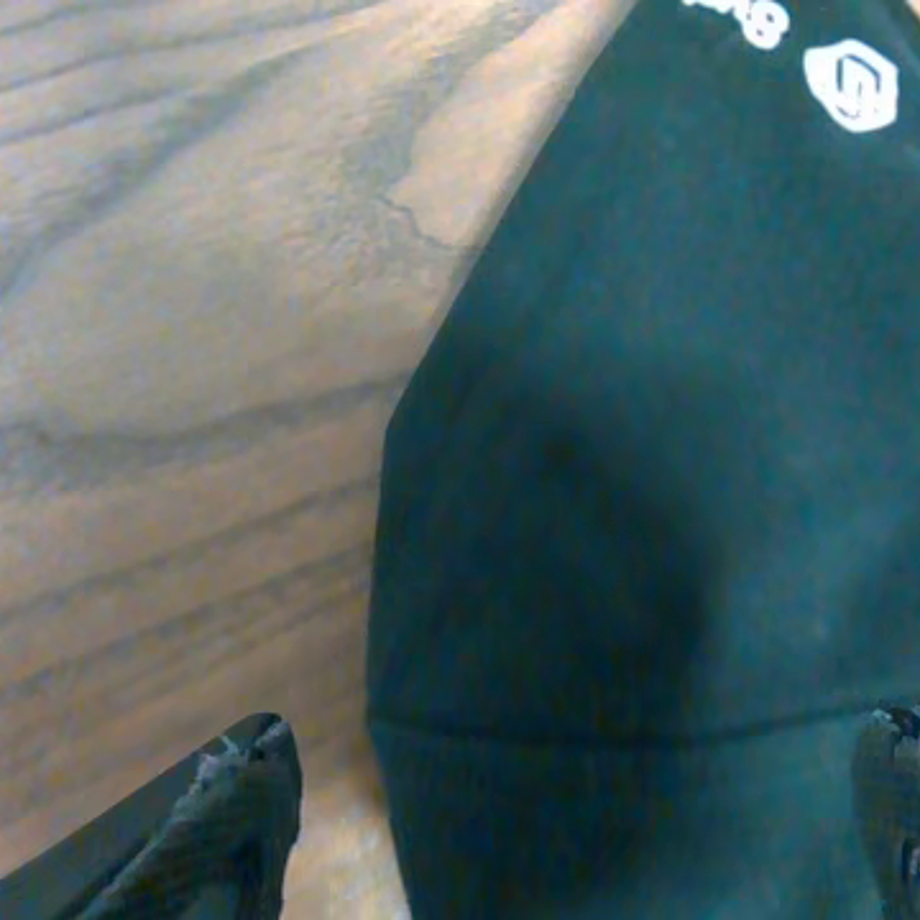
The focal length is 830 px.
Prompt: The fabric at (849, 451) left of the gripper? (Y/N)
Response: N

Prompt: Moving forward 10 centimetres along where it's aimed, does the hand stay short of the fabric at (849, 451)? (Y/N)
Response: N

